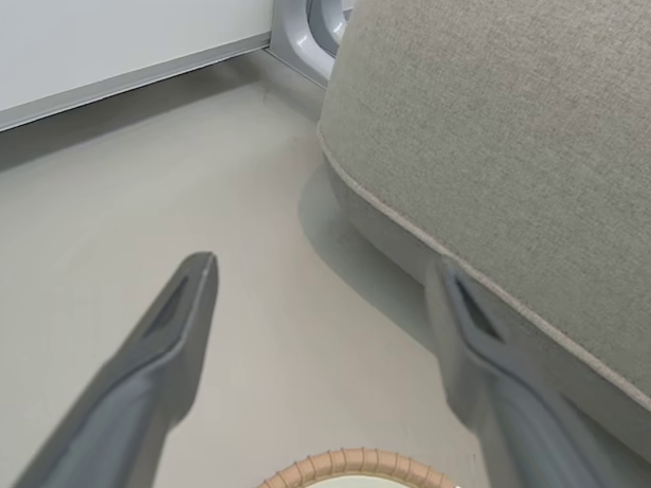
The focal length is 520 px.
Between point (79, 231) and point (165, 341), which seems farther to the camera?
point (79, 231)

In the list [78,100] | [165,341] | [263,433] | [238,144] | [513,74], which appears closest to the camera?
[165,341]

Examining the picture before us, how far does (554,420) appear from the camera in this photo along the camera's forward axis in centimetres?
7.2

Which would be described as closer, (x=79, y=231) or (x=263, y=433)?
(x=263, y=433)

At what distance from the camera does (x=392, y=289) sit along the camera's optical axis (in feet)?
1.675

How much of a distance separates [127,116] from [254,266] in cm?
26.2

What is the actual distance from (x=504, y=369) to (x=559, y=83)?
0.255 metres

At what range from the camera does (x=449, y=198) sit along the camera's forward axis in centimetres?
36.5

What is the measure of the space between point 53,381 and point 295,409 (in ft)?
0.610

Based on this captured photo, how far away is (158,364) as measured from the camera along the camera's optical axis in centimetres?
7.7

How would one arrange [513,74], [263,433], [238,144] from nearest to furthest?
[513,74] < [263,433] < [238,144]

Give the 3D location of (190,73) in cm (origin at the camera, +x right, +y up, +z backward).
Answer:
(-18.3, 23.3, -69.1)

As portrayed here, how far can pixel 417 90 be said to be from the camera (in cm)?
34.5

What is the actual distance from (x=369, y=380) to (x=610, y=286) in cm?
20.4

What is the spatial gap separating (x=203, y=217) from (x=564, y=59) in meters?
0.355

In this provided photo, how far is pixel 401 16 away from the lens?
0.339m

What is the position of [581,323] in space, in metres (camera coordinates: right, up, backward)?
(0.169, -0.052, -0.343)

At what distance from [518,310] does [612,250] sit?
0.087 m

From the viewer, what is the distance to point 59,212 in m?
0.484

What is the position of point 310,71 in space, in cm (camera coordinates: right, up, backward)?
(-1.7, 21.5, -63.5)

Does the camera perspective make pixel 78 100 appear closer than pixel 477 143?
No

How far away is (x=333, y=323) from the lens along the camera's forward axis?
18.52 inches

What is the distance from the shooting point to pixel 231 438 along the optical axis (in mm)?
380
